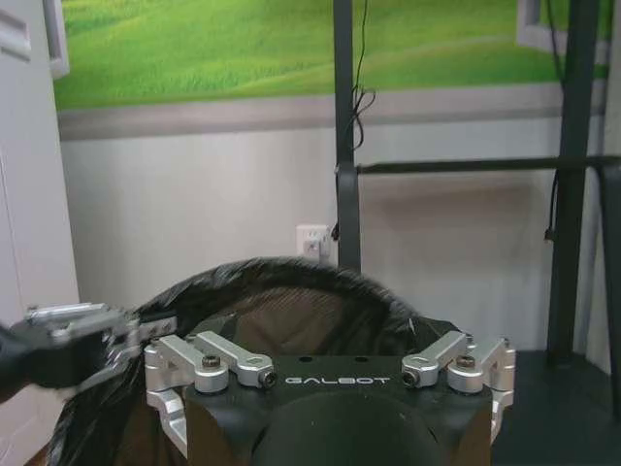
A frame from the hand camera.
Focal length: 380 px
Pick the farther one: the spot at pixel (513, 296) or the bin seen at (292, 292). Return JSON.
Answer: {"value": "spot at pixel (513, 296)"}
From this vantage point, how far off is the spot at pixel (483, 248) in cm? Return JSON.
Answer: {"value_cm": 101.3}
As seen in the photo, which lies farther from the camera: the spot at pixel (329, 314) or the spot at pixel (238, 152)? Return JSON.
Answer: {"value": "spot at pixel (238, 152)"}
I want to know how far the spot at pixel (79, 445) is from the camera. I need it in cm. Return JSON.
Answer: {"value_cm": 23.5}
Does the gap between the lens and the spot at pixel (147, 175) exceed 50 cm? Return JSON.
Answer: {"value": true}
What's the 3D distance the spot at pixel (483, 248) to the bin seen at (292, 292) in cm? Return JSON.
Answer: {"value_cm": 86.0}
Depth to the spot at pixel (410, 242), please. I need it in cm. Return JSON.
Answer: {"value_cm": 102.6}
